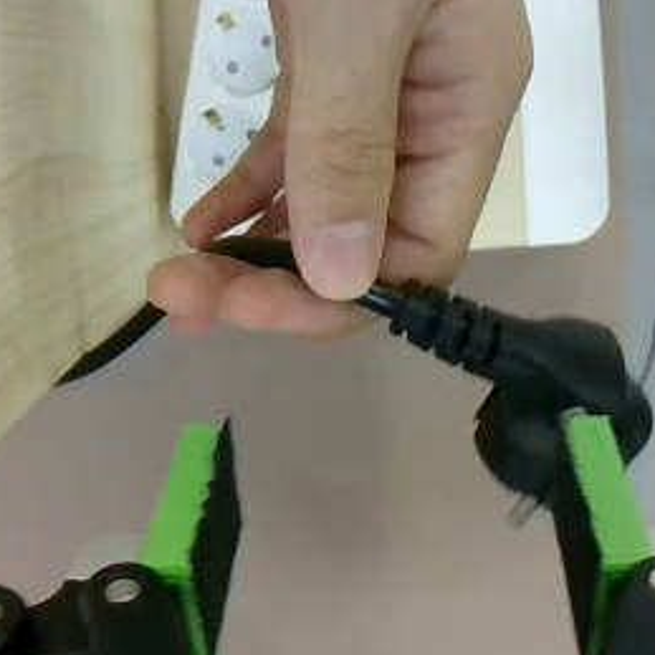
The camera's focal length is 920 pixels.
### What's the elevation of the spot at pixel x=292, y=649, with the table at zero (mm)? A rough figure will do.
The spot at pixel x=292, y=649 is 0 millimeters above the table.

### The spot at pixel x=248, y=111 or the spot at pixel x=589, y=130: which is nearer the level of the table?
Of the spot at pixel x=248, y=111 and the spot at pixel x=589, y=130, the spot at pixel x=589, y=130 is lower.

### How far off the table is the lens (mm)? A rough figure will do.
The lens's height over the table is 478 millimeters.

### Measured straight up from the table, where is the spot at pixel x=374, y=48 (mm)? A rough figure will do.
Relative to the table, the height of the spot at pixel x=374, y=48 is 281 millimeters.

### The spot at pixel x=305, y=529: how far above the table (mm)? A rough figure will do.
Measured up from the table, the spot at pixel x=305, y=529 is at 0 millimeters.

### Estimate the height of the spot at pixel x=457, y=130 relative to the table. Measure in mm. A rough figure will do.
Relative to the table, the height of the spot at pixel x=457, y=130 is 261 millimeters.

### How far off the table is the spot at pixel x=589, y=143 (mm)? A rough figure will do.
Measured up from the table, the spot at pixel x=589, y=143 is at 54 millimeters.

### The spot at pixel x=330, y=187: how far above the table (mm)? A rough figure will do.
Relative to the table, the height of the spot at pixel x=330, y=187 is 282 millimeters.

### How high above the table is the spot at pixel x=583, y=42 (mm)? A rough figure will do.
The spot at pixel x=583, y=42 is 54 millimeters above the table.

